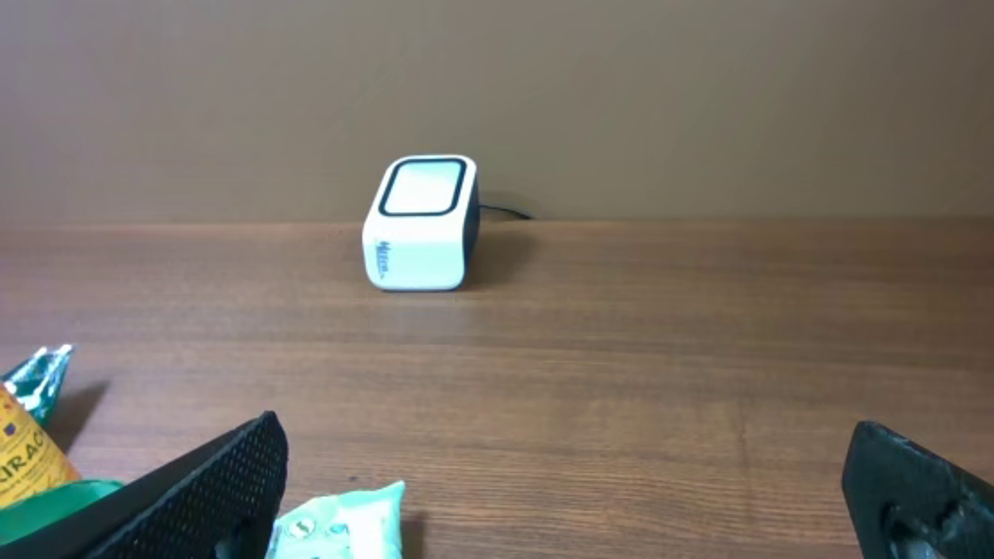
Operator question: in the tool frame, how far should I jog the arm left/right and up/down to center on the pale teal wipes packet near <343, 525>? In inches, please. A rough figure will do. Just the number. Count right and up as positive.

[-4, -6]

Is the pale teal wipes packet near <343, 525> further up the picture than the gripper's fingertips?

no

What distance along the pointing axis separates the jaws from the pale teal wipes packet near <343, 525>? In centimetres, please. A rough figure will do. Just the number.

12

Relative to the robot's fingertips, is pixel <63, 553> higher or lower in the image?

lower

